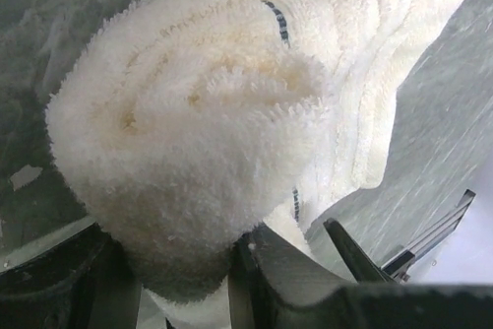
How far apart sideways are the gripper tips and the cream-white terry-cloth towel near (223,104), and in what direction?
right by 0.011 meters
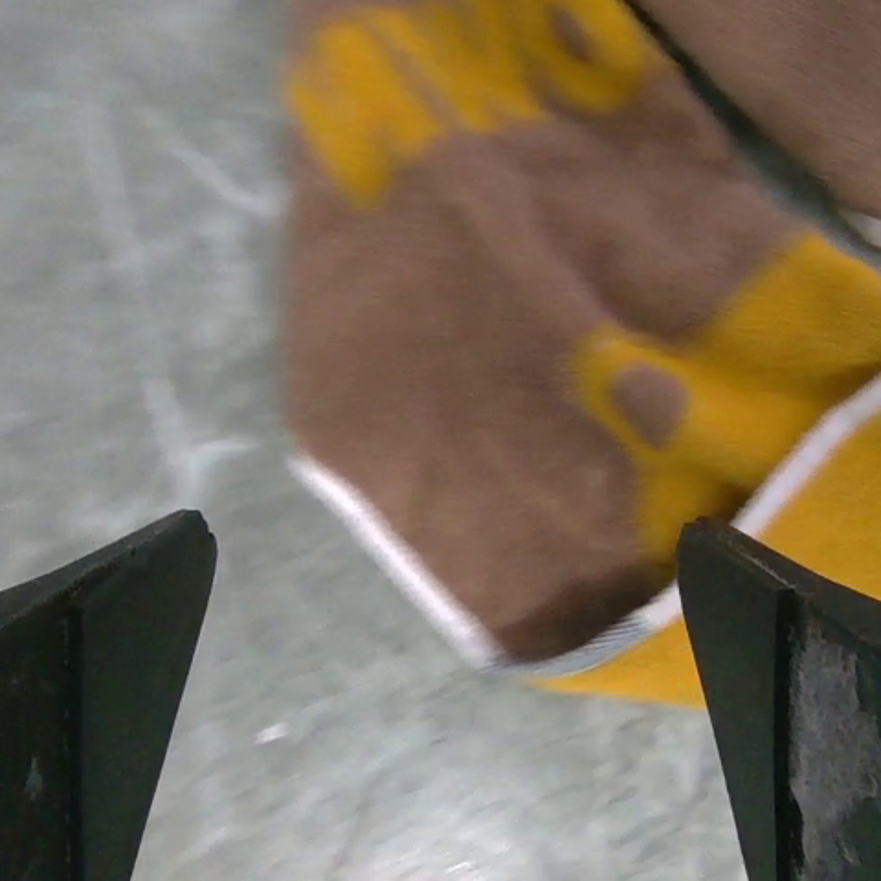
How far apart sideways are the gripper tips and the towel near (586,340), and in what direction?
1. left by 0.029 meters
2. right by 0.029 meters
2. right by 0.029 meters
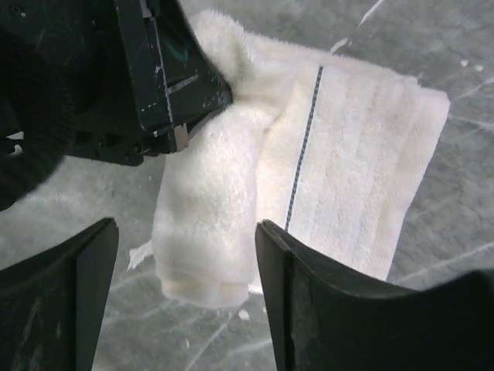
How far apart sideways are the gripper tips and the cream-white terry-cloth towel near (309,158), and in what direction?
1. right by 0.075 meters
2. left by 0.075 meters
1. right by 0.075 meters
